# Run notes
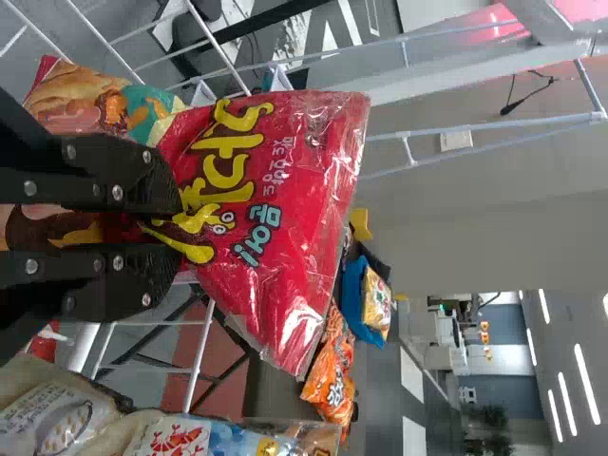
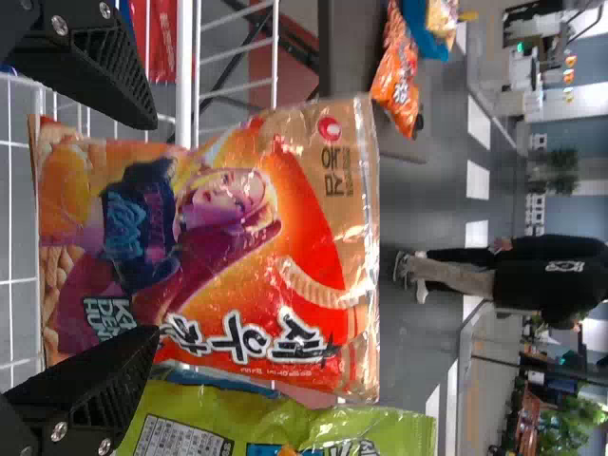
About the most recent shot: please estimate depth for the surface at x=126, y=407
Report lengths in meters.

0.13 metres.

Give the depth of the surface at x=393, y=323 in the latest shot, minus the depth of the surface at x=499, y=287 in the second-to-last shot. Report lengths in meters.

1.59 metres.

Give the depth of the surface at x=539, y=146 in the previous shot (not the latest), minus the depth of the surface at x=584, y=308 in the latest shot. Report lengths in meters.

-1.08 metres.

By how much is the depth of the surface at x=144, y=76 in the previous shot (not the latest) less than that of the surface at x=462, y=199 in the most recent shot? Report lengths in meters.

3.52 metres.

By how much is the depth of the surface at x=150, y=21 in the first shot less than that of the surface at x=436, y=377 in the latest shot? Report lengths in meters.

2.67 metres.

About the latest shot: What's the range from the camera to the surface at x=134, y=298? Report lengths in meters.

0.20 metres.

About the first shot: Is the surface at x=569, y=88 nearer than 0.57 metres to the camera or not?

No.

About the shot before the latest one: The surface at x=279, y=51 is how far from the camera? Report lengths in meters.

2.89 metres.

